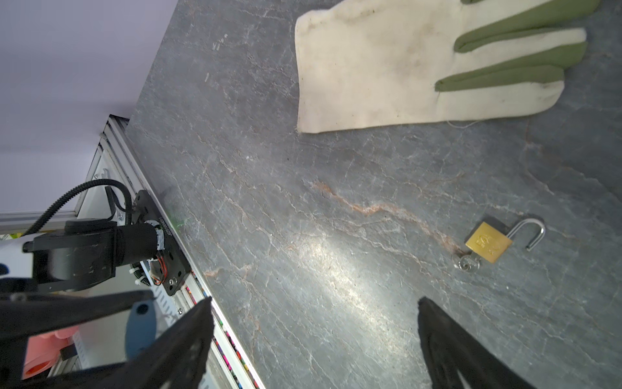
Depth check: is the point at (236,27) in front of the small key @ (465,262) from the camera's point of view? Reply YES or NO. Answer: NO
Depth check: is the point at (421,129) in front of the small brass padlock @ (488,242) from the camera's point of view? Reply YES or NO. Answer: NO
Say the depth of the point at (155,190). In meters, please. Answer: approximately 0.428 m
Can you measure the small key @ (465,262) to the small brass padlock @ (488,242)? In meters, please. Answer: approximately 0.025 m
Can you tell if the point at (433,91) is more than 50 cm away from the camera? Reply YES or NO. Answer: NO
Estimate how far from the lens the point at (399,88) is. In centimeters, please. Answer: approximately 22.3 cm
